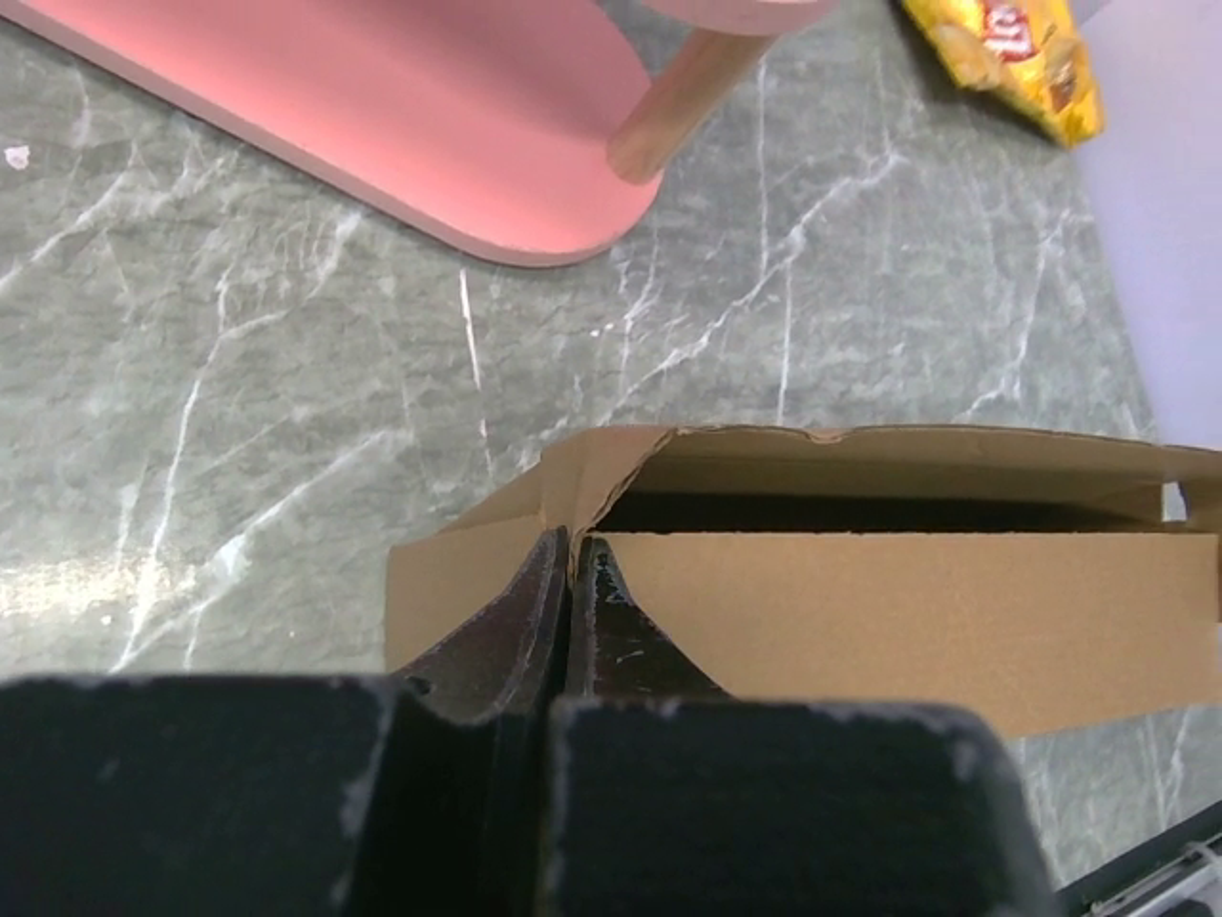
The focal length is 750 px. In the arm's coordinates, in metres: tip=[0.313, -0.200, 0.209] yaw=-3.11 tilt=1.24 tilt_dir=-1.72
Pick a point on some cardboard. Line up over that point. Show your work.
Cardboard: at (990, 572)
Going straight down, the gripper lands at: (383, 626)
Gap right in the picture ~ 0.132 m
Gap up in the picture ~ 0.009 m
Picture right, in the arm's axes = (cos(yaw), sin(yaw)) = (cos(-3.11), sin(-3.11)) = (-1.000, -0.032)
Picture up, in the arm's axes = (-sin(yaw), cos(yaw)) = (0.032, -1.000)
Move = gap right * picture right + gap up * picture up = 0.132 * (-1.000, -0.032) + 0.009 * (0.032, -1.000) = (-0.132, -0.013) m
New position = tip + move = (0.313, -0.200) + (-0.132, -0.013) = (0.181, -0.213) m
Distance to move = sqrt((-0.132)**2 + (-0.013)**2) = 0.133 m
Lined up to begin with (within 0.02 m)? 0.133 >= 0.02, so no
